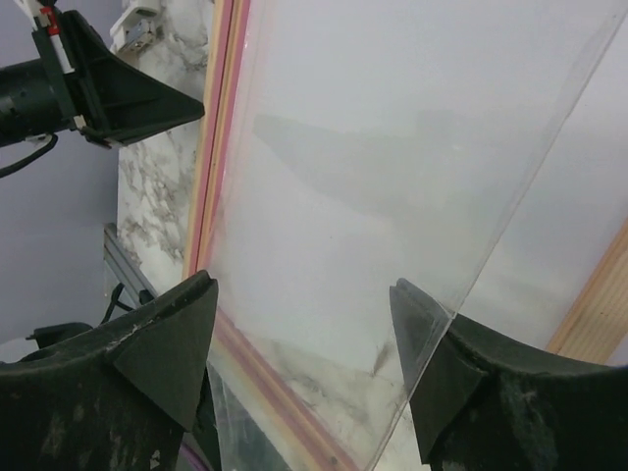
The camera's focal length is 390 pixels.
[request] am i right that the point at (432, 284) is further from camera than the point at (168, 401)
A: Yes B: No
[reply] A
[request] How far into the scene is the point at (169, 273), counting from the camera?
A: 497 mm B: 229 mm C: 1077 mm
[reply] A
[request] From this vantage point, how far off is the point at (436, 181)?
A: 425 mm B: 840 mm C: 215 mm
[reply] C
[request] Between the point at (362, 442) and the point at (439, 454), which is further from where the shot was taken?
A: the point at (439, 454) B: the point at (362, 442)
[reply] B
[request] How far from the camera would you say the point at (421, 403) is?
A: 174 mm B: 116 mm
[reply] B
